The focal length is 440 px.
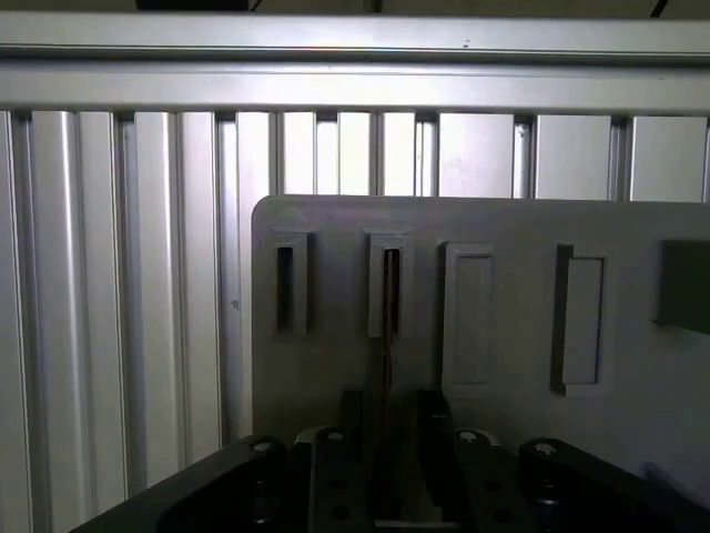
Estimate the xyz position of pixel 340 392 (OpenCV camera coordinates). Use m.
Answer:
(-0.006, 0.048, 0.172)

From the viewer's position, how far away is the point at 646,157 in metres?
0.176

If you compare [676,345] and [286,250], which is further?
[676,345]

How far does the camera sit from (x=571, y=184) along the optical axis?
6.88 inches

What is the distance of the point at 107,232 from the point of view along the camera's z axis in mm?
173

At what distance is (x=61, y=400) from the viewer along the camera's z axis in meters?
0.178

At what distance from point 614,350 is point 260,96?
17.2cm

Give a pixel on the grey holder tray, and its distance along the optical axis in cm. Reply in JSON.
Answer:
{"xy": [500, 223], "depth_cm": 16.7}

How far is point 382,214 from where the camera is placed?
16.5 centimetres

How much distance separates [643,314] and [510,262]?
0.059 metres

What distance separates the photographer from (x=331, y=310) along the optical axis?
0.168 m

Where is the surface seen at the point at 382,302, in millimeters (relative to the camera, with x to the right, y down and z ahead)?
(10, 12, 164)

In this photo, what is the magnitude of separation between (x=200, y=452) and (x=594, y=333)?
0.540ft

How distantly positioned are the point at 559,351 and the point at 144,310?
0.165 meters

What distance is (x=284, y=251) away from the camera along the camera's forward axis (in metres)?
0.153

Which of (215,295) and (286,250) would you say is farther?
(215,295)

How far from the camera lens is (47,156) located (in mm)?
170
